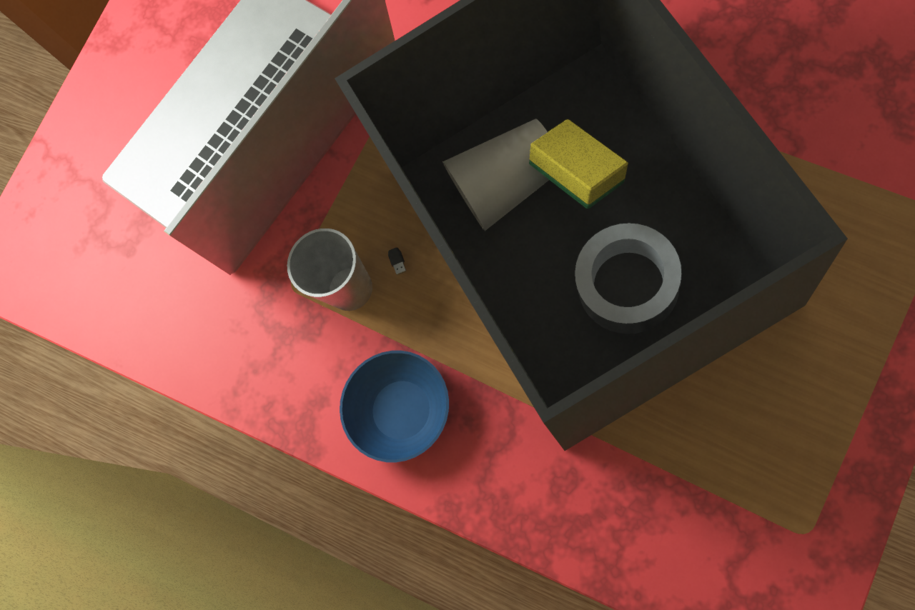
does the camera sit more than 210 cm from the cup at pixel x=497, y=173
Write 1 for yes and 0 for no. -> 0
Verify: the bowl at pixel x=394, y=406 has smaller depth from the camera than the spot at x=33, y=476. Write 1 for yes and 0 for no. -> 1
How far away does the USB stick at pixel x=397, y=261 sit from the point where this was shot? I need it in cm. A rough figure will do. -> 109
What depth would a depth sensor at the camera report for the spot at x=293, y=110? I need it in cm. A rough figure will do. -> 99
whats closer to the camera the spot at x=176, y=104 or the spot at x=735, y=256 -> spot at x=735, y=256
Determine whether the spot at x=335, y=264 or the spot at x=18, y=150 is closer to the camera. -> spot at x=335, y=264
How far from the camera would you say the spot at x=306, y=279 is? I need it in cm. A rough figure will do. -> 104
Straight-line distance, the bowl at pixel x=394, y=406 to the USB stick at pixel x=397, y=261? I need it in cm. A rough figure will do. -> 17
